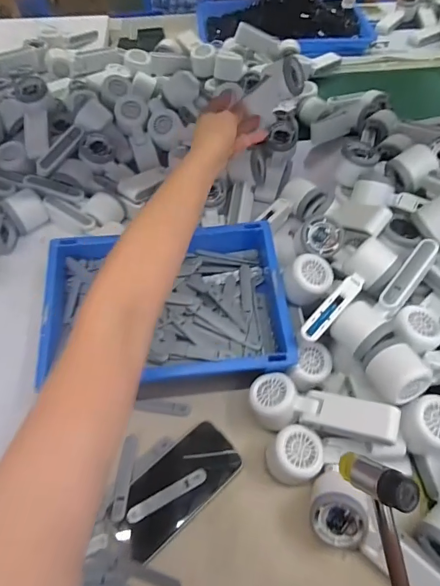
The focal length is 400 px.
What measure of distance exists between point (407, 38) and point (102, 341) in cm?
123.3

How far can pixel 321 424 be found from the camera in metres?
0.448

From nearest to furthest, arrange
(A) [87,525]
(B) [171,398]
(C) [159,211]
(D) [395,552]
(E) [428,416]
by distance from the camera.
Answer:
(A) [87,525], (D) [395,552], (C) [159,211], (E) [428,416], (B) [171,398]

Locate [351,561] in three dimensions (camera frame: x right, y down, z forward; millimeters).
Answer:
(142, 292, 431)

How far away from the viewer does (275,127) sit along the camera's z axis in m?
0.732

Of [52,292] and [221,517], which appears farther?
[52,292]

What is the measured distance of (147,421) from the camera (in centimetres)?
51.1

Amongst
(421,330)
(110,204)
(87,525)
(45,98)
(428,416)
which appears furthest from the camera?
(45,98)

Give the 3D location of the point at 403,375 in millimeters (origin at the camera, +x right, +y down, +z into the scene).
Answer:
(199, 89, 429)

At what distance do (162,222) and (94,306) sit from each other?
106 millimetres

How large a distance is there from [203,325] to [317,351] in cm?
15.1

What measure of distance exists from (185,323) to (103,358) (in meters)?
0.211

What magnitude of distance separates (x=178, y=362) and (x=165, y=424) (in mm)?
88

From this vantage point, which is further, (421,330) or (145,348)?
(421,330)

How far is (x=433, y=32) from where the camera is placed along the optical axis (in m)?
1.079

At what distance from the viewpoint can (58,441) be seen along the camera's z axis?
0.257 meters

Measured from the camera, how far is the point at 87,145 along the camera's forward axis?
2.202 feet

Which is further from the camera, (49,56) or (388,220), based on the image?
(49,56)

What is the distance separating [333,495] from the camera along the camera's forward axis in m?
0.411

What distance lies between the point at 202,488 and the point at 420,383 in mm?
272

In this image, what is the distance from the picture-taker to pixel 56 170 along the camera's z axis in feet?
2.152

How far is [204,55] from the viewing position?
0.883m

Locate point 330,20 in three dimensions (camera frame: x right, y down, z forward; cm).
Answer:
(30.2, -74.7, 108.7)
